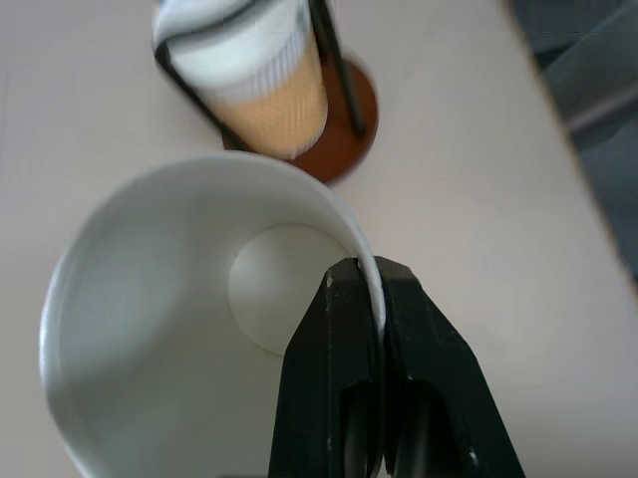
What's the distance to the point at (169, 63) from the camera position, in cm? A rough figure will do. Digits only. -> 14
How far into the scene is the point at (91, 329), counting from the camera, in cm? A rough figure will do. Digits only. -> 9
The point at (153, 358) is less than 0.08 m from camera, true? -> No.
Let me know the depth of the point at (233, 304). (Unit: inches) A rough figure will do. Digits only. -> 6
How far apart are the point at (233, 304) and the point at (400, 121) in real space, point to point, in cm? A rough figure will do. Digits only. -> 16
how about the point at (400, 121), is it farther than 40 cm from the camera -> No.
